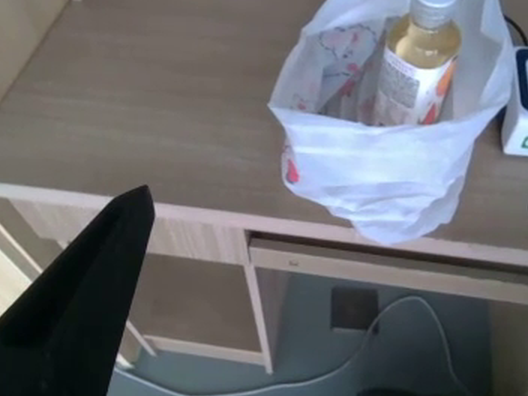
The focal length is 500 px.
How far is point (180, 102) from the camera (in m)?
0.60
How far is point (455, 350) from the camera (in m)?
1.16
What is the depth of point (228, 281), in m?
1.12
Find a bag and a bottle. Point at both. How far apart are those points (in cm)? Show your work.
Bag: at (381, 174), depth ≈ 43.9 cm
Bottle: at (422, 45), depth ≈ 45.2 cm
Gap in the image plane ≈ 12.5 cm
Depth gap = 45.2 - 43.9 = 1.3 cm
Total distance = √(gap in the image plane² + depth gap²) = √(12.5² + 1.3²) = 12.6 cm
